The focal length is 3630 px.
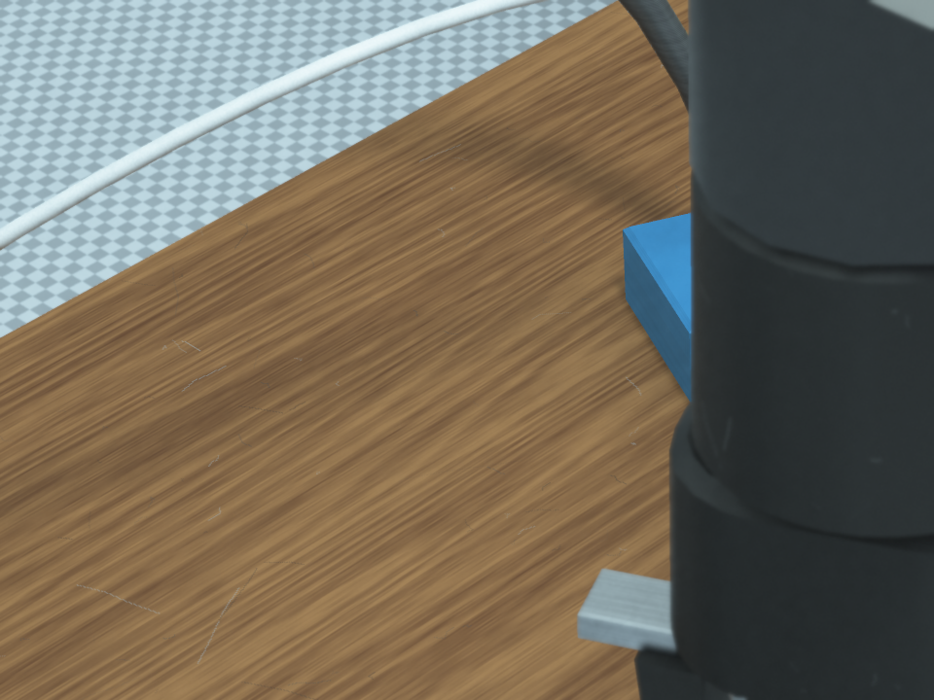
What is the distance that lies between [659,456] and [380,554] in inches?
4.14

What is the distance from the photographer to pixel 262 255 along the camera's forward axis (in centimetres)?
135.4

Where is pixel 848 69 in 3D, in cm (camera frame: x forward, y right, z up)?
(51.9, 5.5, 4.0)

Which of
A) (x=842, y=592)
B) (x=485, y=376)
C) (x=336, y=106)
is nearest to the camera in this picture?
(x=842, y=592)

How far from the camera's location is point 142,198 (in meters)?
3.046

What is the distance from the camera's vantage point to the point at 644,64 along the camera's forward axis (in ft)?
4.752

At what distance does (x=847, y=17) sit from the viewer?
51.4cm

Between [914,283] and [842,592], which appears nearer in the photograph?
[914,283]

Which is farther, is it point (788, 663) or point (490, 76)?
point (490, 76)

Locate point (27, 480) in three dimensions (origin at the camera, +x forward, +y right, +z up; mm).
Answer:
(1248, -151, -45)

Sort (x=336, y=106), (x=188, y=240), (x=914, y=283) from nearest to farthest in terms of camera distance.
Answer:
(x=914, y=283)
(x=188, y=240)
(x=336, y=106)

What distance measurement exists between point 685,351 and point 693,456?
66.2 centimetres

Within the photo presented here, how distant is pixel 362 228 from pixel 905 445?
0.818 m

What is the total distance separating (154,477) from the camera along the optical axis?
49.03 inches

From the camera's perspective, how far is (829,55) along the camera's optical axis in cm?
51.9

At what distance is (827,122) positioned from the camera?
0.526 meters

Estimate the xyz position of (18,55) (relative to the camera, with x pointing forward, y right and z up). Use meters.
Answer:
(3.252, -0.402, 0.264)

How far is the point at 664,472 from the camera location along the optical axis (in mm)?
1230

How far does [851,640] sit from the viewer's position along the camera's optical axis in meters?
0.586

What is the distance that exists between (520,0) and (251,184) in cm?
195.4

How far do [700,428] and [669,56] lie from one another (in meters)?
0.687

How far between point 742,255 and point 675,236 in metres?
0.738
